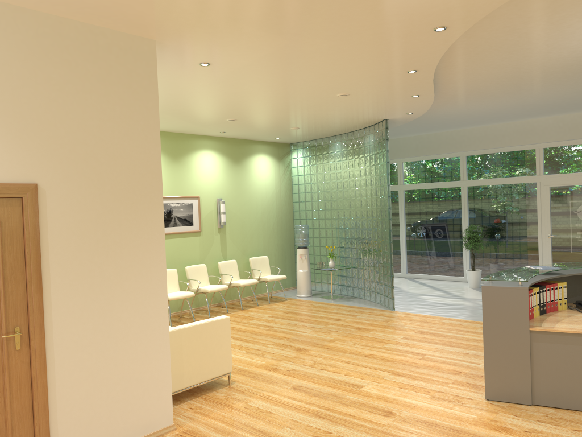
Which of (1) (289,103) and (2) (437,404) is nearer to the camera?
(2) (437,404)

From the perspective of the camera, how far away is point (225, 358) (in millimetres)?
5364

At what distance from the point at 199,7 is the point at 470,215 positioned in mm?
9359

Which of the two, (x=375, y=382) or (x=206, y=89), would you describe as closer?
(x=375, y=382)

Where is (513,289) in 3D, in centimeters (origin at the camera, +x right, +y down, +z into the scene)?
(202, 65, 459)

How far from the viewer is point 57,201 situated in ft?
12.0

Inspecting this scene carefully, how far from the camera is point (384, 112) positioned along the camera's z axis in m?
8.12

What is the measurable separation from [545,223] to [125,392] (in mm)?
9301

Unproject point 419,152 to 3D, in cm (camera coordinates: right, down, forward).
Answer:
(311, -160, 1219)

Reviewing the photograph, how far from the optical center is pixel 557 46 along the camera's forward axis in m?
5.47

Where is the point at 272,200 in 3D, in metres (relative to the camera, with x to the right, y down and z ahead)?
(-0.41, -0.41, 11.16)

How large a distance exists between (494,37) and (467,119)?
17.3 ft

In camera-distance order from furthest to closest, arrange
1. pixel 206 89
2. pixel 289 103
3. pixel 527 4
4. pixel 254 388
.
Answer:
pixel 289 103
pixel 206 89
pixel 254 388
pixel 527 4

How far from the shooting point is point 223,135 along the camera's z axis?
32.4 feet

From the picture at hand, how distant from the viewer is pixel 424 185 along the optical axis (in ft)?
40.3

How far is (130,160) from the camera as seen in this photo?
13.5ft

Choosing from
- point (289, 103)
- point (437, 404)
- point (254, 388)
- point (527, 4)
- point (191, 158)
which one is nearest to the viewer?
point (527, 4)

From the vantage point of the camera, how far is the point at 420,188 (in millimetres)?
12345

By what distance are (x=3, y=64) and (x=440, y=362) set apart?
17.2 ft

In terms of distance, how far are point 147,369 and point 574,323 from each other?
151 inches

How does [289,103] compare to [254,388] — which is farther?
[289,103]

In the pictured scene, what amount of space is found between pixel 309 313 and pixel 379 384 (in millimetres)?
3687

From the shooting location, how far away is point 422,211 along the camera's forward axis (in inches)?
487
